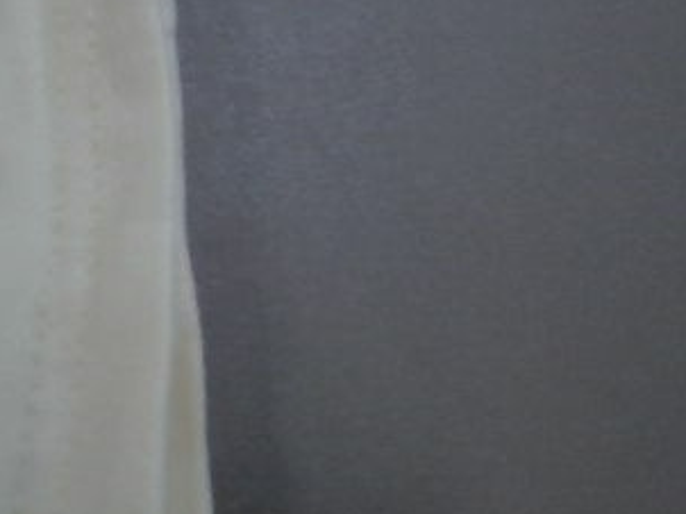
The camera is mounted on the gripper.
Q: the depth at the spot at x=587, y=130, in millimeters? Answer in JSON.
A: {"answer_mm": 217}
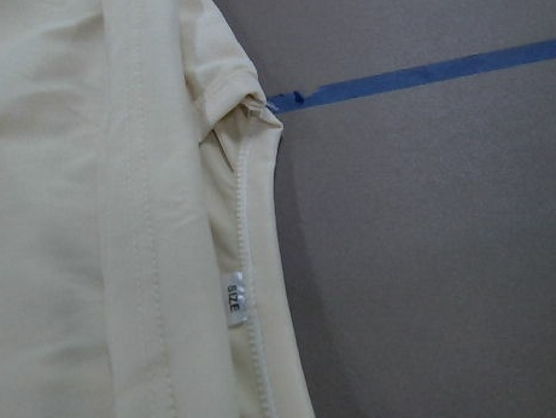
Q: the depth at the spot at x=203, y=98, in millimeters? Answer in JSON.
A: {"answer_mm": 235}
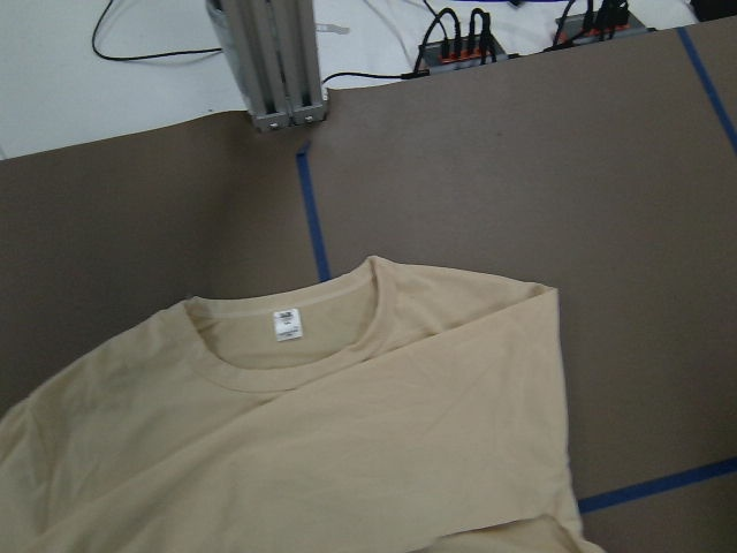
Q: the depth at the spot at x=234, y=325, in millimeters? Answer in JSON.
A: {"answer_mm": 435}
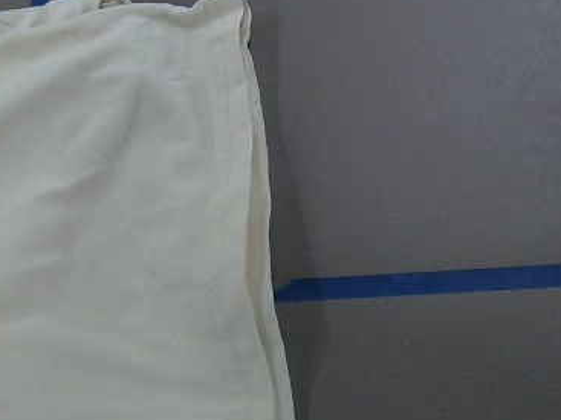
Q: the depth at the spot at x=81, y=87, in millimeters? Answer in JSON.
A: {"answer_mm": 371}
